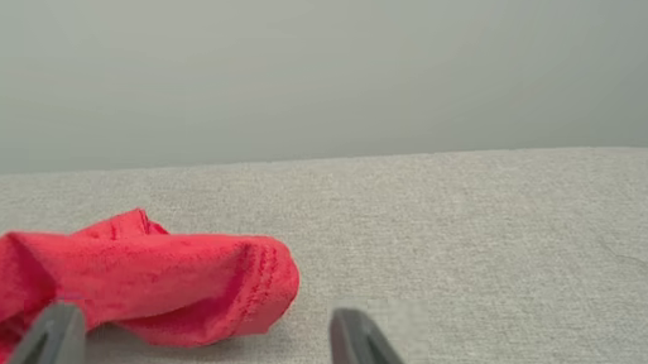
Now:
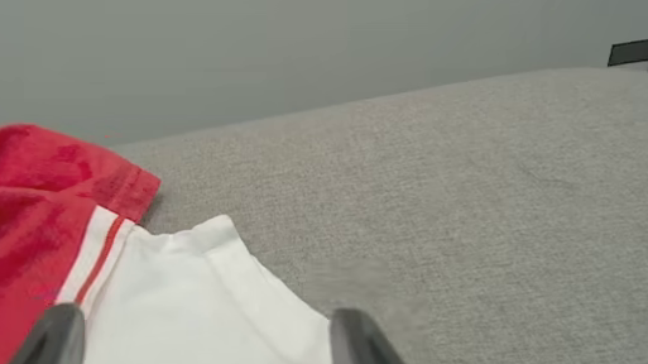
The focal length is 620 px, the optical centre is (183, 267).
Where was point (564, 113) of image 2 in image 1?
[643, 193]
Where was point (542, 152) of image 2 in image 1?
[620, 229]
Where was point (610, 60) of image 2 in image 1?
out of view
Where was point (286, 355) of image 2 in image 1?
out of view
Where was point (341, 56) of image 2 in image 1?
[430, 104]
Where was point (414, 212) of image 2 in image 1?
[498, 269]
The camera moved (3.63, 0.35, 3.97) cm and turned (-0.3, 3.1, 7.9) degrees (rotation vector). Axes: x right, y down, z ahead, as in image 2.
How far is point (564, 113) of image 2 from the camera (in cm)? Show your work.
In image 1: (643, 193)
Lens distortion: too large to triangulate
Depth ≈ 33.9 cm
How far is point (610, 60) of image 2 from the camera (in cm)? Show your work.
In image 1: out of view, so can't triangulate
Depth ≈ 53.6 cm
